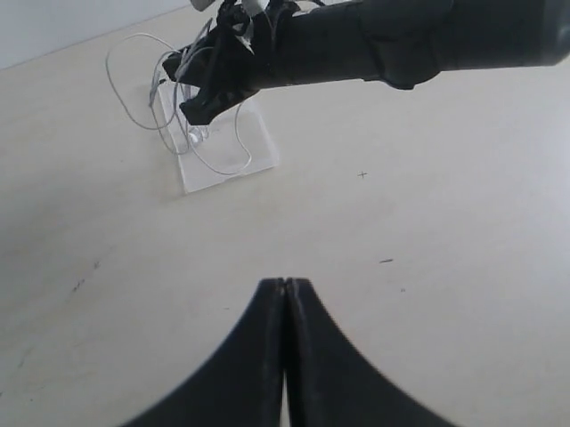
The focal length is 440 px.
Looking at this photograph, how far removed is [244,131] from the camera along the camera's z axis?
21.16 inches

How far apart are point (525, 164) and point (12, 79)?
65.7cm

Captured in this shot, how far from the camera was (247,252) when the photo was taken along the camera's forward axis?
454 mm

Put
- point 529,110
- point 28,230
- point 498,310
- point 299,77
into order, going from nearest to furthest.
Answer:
point 299,77, point 498,310, point 28,230, point 529,110

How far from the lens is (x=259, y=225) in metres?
0.470

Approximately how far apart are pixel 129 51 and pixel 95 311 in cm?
37.1

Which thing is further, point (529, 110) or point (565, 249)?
point (529, 110)

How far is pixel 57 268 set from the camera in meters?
0.453

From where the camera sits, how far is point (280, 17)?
0.333m

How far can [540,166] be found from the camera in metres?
0.495

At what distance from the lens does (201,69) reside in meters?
0.375

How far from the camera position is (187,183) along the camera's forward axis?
19.69 inches

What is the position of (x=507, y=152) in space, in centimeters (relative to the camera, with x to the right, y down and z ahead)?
(25.7, -4.7, 50.7)

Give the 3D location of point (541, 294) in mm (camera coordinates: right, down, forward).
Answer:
(245, 95, 420)

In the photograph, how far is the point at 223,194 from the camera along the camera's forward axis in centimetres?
49.2

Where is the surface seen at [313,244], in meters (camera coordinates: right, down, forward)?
(0.032, 0.053, 0.456)

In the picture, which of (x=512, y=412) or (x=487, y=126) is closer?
(x=512, y=412)

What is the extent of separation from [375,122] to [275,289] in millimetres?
460

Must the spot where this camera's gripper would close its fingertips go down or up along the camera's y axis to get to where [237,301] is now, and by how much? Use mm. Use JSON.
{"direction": "down", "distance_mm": 73}

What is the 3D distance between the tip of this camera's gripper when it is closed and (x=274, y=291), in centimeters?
1.7

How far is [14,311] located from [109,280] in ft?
0.300

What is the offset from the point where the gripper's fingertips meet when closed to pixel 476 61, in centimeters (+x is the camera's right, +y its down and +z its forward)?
(11.4, -11.1, 14.6)

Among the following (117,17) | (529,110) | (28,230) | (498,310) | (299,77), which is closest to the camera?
(299,77)

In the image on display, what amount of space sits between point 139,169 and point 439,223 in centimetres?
34.2

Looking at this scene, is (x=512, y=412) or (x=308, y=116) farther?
(x=308, y=116)

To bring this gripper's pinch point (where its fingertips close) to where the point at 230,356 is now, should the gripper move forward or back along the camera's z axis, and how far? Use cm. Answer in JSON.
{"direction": "back", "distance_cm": 4.1}

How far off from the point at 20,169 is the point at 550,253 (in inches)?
23.13
